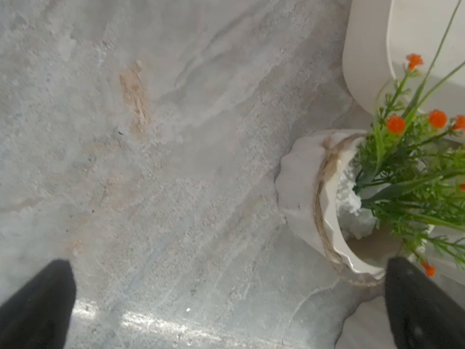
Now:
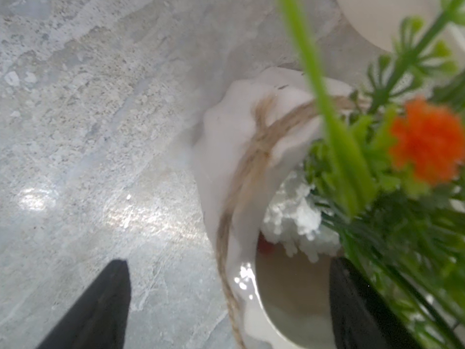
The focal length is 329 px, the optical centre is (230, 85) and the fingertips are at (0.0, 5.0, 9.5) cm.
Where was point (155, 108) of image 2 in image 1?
[253, 156]
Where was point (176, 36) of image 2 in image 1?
[264, 114]
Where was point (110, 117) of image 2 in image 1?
[228, 161]
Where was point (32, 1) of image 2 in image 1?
[192, 97]
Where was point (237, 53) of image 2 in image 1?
[297, 123]
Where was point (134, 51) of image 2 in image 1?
[242, 123]
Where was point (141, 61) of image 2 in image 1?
[245, 128]
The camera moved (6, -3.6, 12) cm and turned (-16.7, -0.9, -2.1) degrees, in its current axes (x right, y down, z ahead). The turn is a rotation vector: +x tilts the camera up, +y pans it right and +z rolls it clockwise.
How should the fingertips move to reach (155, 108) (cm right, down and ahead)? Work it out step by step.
In image 1: (253, 156)
Lens distortion: small
With the camera's turn undone = (253, 156) rotated by (16.7, 0.9, 2.1) degrees = (257, 60)
Shift in x = 257 - 155 = 102 px
Pixels from centre = 257 - 230 = 27 px
Depth = (focal length * move right - pixels from centre * move ahead) / shift = (329 * 6 - 27 * 12) / 102 = (1974 - 324) / 102 = 1650 / 102 = 16.2 cm
Right of the camera = (x - centre x) * depth / focal length = (155 - 230) * 16.2 / 329 = -3.7 cm
Down from the camera = (y - centre y) * depth / focal length = (108 - 85) * 16.2 / 329 = 1.1 cm
From the fingertips = (right, down, depth) - fingertips = (-3.7, 1.1, 16.2) - (0.0, 5.0, 9.5) = (-3.7, -3.9, 6.7) cm
Between the fingers? no
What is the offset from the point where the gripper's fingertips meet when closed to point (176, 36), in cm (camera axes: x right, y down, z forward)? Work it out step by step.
In image 1: (264, 114)
Lens distortion: small
With the camera's turn undone = (264, 114) rotated by (16.7, 0.9, 2.1) degrees = (271, 18)
Shift in x = 271 - 176 = 95 px
Pixels from centre = 271 - 230 = 41 px
Depth = (focal length * move right - pixels from centre * move ahead) / shift = (329 * 6 - 41 * 12) / 95 = (1974 - 492) / 95 = 1482 / 95 = 15.6 cm
Right of the camera = (x - centre x) * depth / focal length = (176 - 230) * 15.6 / 329 = -2.6 cm
Down from the camera = (y - centre y) * depth / focal length = (36 - 85) * 15.6 / 329 = -2.3 cm
From the fingertips = (right, down, depth) - fingertips = (-2.6, -2.3, 15.6) - (0.0, 5.0, 9.5) = (-2.6, -7.3, 6.1) cm
Between the fingers? no
